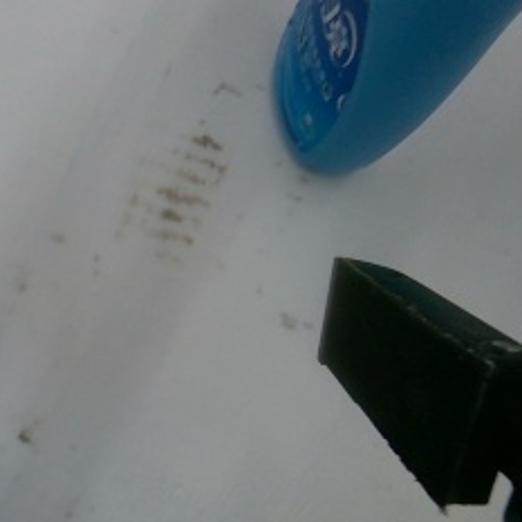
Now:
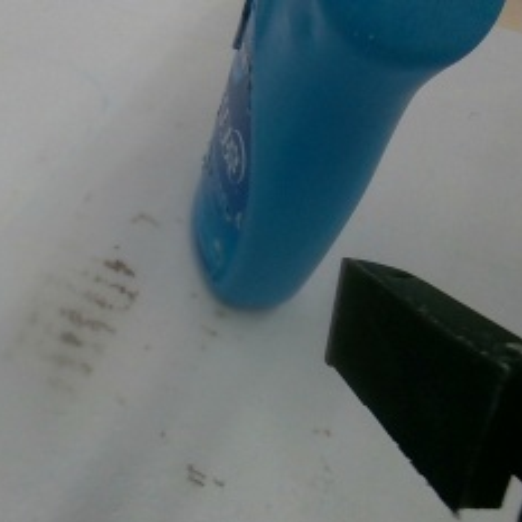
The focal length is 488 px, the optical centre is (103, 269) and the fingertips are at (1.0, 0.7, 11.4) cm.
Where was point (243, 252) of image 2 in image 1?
[339, 129]
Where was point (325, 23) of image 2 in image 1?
out of view
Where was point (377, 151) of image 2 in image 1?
[485, 44]
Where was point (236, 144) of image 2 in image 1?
[345, 26]
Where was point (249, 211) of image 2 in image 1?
[353, 95]
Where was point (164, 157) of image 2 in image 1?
[241, 17]
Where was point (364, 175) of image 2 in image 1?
[465, 68]
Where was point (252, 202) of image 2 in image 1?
[357, 88]
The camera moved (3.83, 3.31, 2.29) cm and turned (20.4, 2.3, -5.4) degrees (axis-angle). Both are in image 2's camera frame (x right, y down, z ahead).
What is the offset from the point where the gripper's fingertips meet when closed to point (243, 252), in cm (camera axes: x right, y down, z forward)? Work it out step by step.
Same point in image 1: (339, 129)
Lens distortion: small
With the camera's turn undone = (339, 129) rotated by (-20.4, -2.3, 5.4) degrees = (312, 328)
Shift in y = 328 - 252 = 76 px
Pixels from centre = 328 - 269 = 59 px
Depth = (focal length * move down - pixels from centre * move ahead) / shift = (488 * 3.31 - 59 * 2.29) / 76 = (1615.28 - 135.11) / 76 = 1480.17 / 76 = 19.5 cm
Right of the camera = (x - centre x) * depth / focal length = (243 - 103) * 19.5 / 488 = 5.6 cm
Down from the camera = (y - centre y) * depth / focal length = (252 - 269) * 19.5 / 488 = -0.7 cm
Offset = (right, down, depth) - fingertips = (5.6, -0.7, 19.5) - (1.0, 0.7, 11.4) = (4.6, -1.4, 8.1) cm
Between the fingers? no
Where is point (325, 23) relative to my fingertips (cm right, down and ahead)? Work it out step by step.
Same point in image 1: out of view, so can't triangulate
Depth by eye ~ 11.9 cm
Right of the camera = (x - centre x) * depth / focal length = (325 - 103) * 11.9 / 488 = 5.4 cm
Down from the camera = (y - centre y) * depth / focal length = (23 - 269) * 11.9 / 488 = -6.0 cm
Offset = (right, down, depth) - fingertips = (5.4, -6.0, 11.9) - (1.0, 0.7, 11.4) = (4.4, -6.7, 0.5) cm
Between the fingers? no
